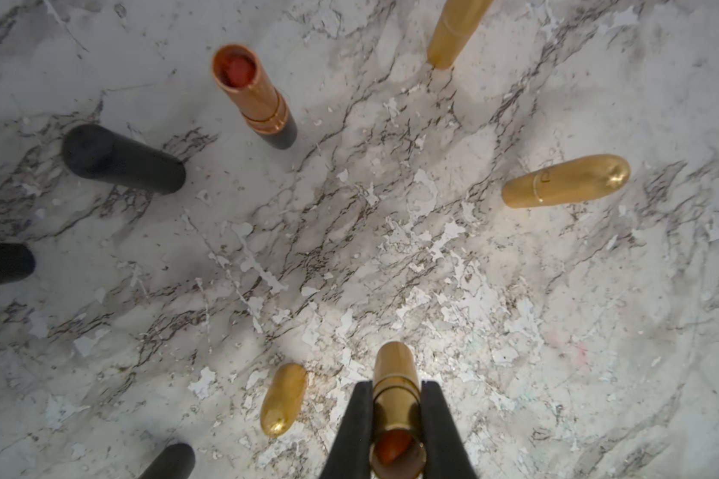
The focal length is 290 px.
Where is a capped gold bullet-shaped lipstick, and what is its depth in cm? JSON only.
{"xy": [565, 182], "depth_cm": 13.3}
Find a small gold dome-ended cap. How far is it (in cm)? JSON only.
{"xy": [284, 400], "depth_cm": 13.7}
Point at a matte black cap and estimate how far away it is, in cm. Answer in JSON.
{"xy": [122, 158], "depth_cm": 11.3}
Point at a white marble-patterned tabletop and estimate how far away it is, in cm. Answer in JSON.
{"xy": [554, 324], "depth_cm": 18.9}
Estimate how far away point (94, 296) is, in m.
0.149
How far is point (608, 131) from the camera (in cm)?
19.3
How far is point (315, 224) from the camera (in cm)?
16.5
